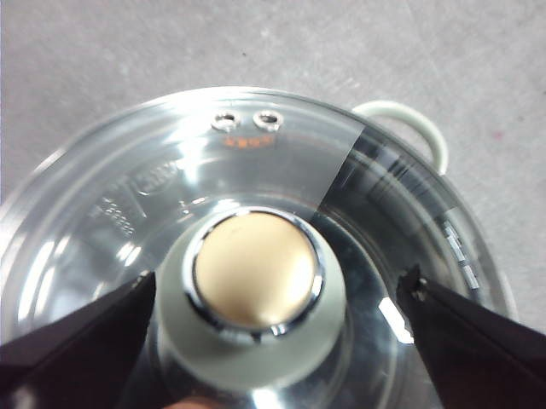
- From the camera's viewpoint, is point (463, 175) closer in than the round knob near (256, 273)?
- no
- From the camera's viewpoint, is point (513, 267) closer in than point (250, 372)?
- no
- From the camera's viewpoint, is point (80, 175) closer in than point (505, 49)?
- yes
